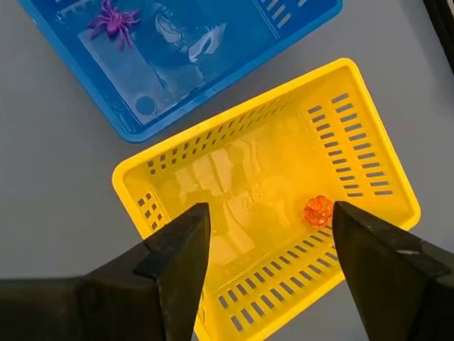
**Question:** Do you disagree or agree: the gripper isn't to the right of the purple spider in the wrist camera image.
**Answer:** disagree

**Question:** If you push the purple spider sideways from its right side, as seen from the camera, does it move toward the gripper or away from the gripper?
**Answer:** away from the gripper

